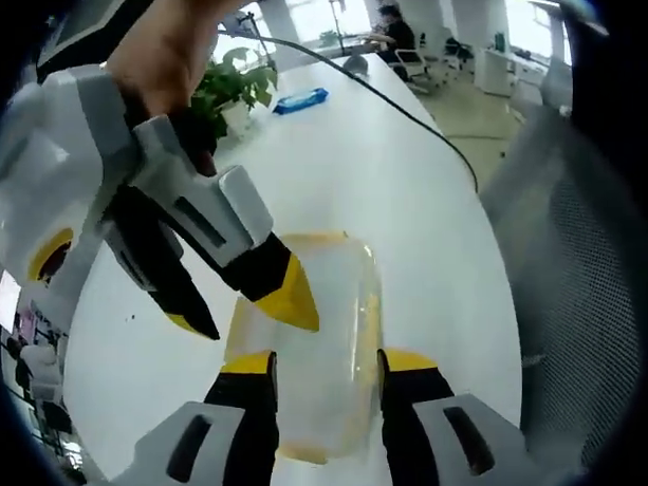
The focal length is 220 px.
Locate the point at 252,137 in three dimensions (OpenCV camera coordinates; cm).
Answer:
(-20.6, -30.2, 57.0)

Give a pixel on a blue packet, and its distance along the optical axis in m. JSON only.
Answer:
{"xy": [300, 100], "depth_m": 0.602}

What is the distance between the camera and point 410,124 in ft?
1.359

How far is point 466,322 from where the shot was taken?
0.182 meters

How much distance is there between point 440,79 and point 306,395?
412.0 cm

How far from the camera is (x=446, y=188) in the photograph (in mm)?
287

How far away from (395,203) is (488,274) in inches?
6.13

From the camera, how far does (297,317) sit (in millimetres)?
108

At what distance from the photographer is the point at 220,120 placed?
1.690 feet

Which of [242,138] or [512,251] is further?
[242,138]

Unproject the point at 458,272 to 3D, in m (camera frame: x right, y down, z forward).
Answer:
(0.149, 0.032, 0.216)

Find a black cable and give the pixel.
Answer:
(399, 107)

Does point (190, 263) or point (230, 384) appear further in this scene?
point (190, 263)

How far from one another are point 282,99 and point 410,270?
2.344 feet

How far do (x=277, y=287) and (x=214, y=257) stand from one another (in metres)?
0.033

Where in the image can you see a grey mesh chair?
(573, 258)

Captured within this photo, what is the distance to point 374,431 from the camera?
0.147m

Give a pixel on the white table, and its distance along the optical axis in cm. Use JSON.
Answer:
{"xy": [404, 194], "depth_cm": 29.9}

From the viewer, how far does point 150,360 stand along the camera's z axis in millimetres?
240

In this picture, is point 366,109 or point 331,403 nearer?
point 331,403

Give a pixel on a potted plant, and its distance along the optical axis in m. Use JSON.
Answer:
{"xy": [229, 94], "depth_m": 0.478}

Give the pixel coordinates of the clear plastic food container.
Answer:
[325, 311]

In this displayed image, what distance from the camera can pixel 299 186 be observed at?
1.209 ft
